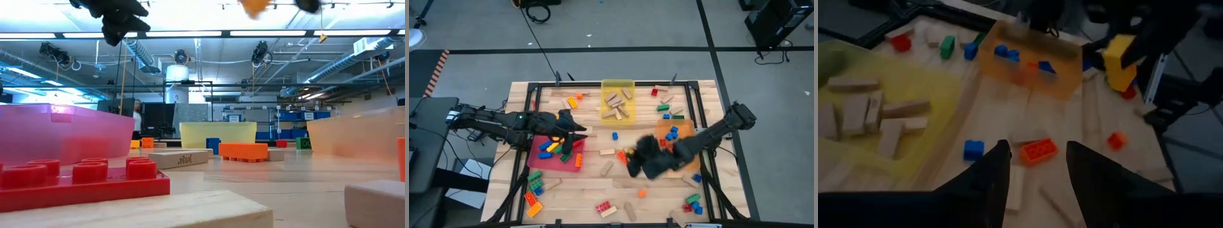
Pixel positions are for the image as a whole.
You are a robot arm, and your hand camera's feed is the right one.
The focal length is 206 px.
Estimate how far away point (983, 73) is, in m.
0.51
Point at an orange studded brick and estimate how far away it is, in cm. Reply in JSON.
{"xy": [1039, 151], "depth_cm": 38.0}
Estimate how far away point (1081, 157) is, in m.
0.09
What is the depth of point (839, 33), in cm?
178.3
